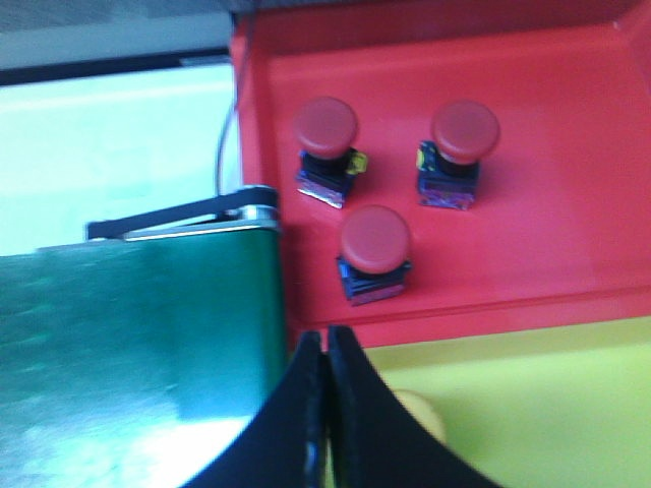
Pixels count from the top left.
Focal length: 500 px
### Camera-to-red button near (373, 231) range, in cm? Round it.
roughly 26 cm

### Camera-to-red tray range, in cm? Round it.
roughly 34 cm

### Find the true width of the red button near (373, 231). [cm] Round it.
roughly 4 cm

